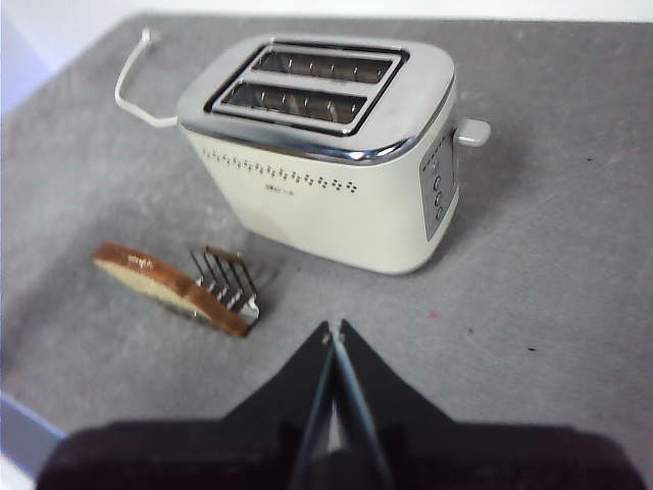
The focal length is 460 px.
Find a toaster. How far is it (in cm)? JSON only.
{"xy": [327, 162], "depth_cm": 35.8}
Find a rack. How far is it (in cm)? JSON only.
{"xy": [227, 281], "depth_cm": 51.6}
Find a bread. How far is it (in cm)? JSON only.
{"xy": [162, 284], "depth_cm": 37.7}
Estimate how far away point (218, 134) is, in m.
0.40
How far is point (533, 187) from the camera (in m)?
0.51
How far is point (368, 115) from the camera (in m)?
0.36
